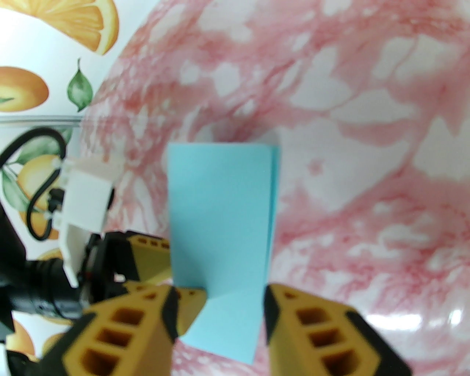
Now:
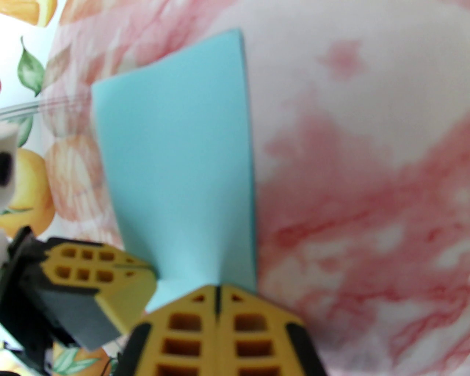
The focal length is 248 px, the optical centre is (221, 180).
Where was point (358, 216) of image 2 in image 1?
[315, 229]
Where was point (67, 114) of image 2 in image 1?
[131, 144]
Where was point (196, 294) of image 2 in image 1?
on the gripper
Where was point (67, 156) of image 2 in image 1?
[123, 177]
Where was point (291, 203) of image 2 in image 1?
[288, 223]
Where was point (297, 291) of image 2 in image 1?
[289, 266]
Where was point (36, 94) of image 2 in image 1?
[79, 110]
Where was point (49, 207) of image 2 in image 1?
hidden
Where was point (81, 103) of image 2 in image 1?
[152, 142]
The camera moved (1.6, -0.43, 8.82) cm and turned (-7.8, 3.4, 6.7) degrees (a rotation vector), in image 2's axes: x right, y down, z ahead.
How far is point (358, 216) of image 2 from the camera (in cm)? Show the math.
In image 1: (315, 229)
Lens distortion: too large to triangulate
Depth by eye ≈ 5.1 cm
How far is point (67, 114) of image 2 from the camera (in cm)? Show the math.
In image 1: (131, 144)
Lens distortion: too large to triangulate
Depth by eye ≈ 22.0 cm
